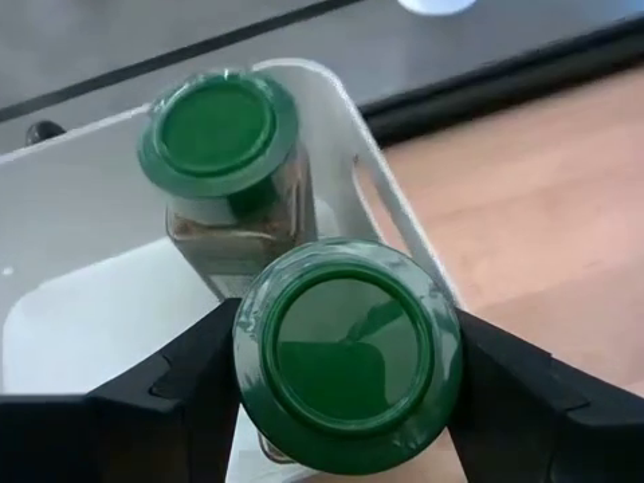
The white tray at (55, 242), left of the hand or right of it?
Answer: left
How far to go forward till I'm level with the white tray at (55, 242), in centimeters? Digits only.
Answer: 9.9
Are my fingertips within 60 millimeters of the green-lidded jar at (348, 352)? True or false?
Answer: True
